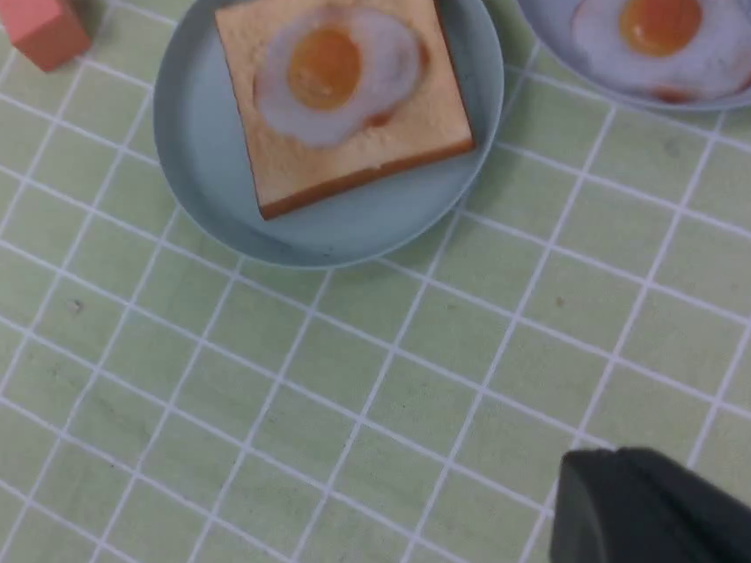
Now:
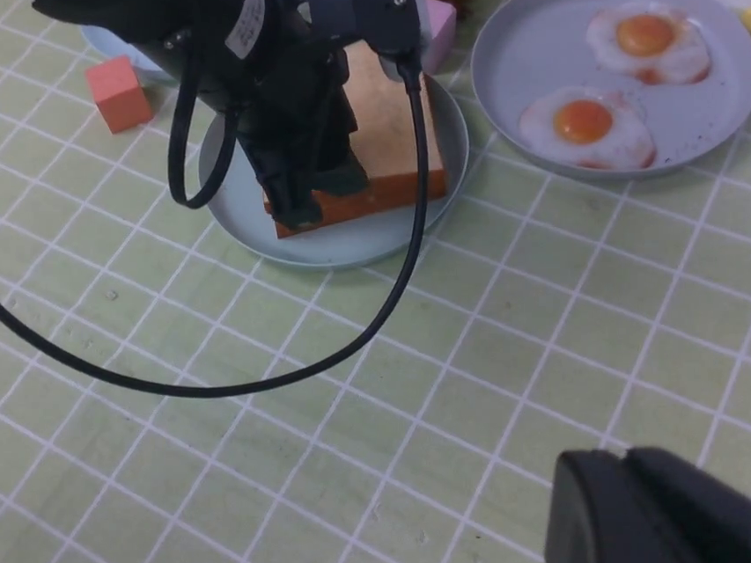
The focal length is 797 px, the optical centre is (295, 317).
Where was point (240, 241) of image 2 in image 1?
[213, 234]
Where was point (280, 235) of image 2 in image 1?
[265, 216]
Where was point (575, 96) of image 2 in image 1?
out of view
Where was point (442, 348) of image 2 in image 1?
[477, 366]
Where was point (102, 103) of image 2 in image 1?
[20, 42]
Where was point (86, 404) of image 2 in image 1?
[64, 449]
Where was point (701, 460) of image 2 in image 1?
out of view
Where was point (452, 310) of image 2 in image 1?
[487, 311]
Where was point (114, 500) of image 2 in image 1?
out of view
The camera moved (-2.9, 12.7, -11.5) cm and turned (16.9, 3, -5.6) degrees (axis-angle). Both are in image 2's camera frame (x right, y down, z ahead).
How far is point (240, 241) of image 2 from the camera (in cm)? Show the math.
Match in image 1: (213, 234)
Lens distortion: small
Corrected for the turn = (213, 234) rotated by (-16.9, -3, 5.6) degrees = (166, 461)
Disparity in y = 461 - 241 = 220 px
Pixels from centre = 461 - 317 = 144 px
Depth = (focal length · move down - pixels from centre · move ahead) / disparity = (797 · 12.7 - 144 · (-11.5)) / 220 = (10121.9 - (-1656)) / 220 = 11777.9 / 220 = 53.5 cm
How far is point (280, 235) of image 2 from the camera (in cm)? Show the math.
Match in image 1: (265, 216)
Lens distortion: small
Corrected for the turn = (265, 216) rotated by (-16.9, -3, 5.6) degrees = (221, 448)
Disparity in y = 448 - 235 = 213 px
Pixels from centre = 448 - 317 = 131 px
Depth = (focal length · move down - pixels from centre · move ahead) / disparity = (797 · 12.7 - 131 · (-11.5)) / 213 = (10121.9 - (-1506.5)) / 213 = 11628.4 / 213 = 54.6 cm
